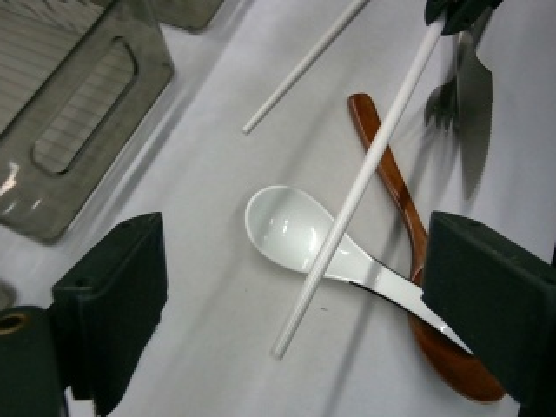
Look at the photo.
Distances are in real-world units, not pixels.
(1) How far is point column 33, row 23 located from point column 223, row 270?
Solution: Approx. 25.9 centimetres
(2) Which is farther away in this picture, point column 51, row 141 or point column 33, row 23?
Solution: Point column 33, row 23
(3) Are the camera and point column 261, row 19 less than 60 centimetres apart?
Solution: Yep
(4) In terms of depth, which comes first from the camera: point column 383, row 91 or point column 223, row 270?
Solution: Point column 223, row 270
